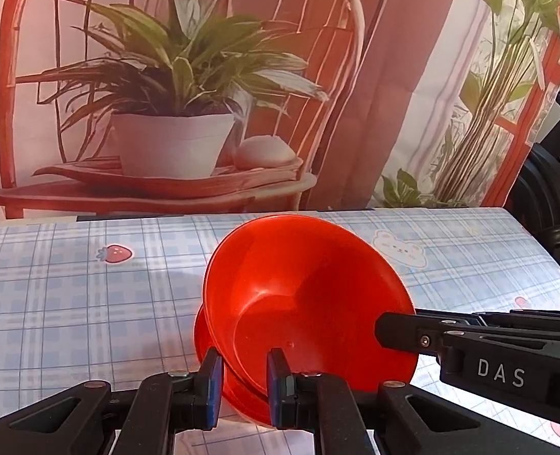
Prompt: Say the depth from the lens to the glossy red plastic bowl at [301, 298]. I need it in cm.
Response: 22.2 centimetres.

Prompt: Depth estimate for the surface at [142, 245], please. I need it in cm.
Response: 32.9 centimetres.

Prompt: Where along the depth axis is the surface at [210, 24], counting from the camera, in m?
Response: 0.351 metres.

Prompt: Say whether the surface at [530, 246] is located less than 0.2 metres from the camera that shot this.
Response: No.

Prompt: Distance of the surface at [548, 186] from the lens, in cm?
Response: 74.1 centimetres.

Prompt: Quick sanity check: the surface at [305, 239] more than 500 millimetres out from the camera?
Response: No.

